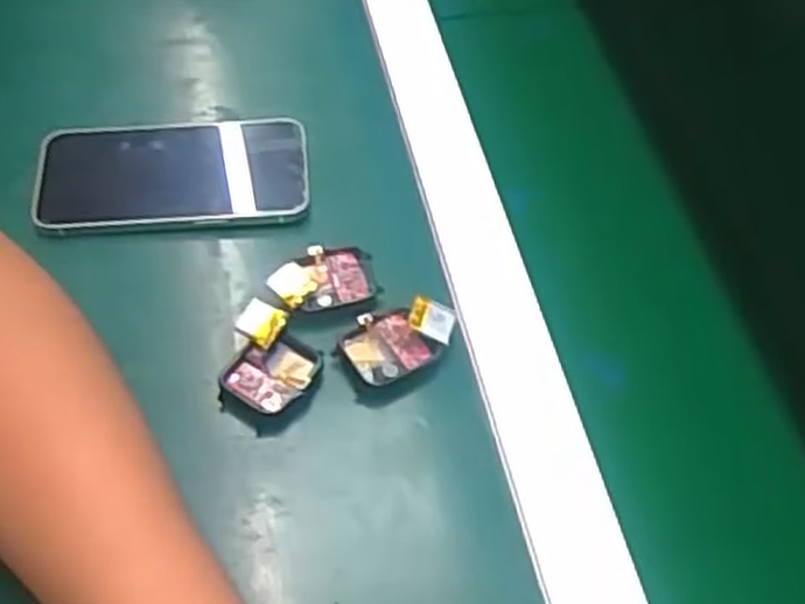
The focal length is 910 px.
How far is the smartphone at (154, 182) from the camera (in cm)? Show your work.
Opposite edges: (34, 184), (308, 168)
Real size across the line of sight ~ 15.1 cm
Size in pixels = sqrt((308 - 34)**2 + (184 - 168)**2) = 274 px
Depth = focal length * real size / size in pixels = 910 * 15.1 / 274 = 50.1 cm
